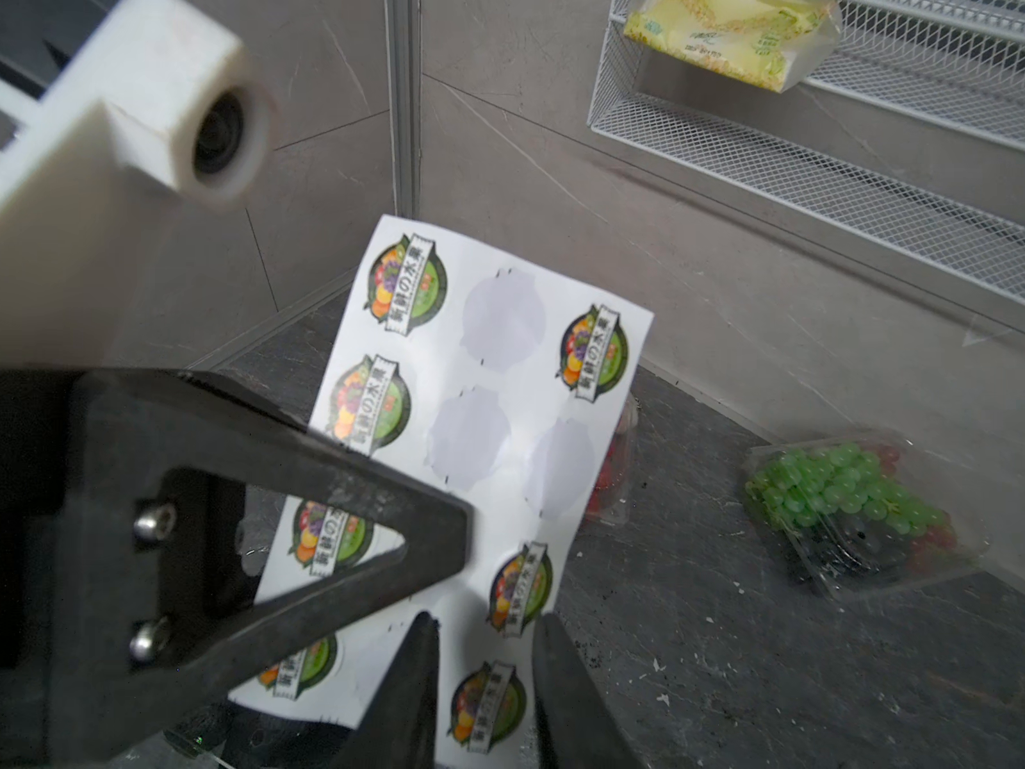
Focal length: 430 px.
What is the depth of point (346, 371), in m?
0.104
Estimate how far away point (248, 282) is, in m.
0.611
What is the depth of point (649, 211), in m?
0.553
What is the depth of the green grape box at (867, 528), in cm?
43.3
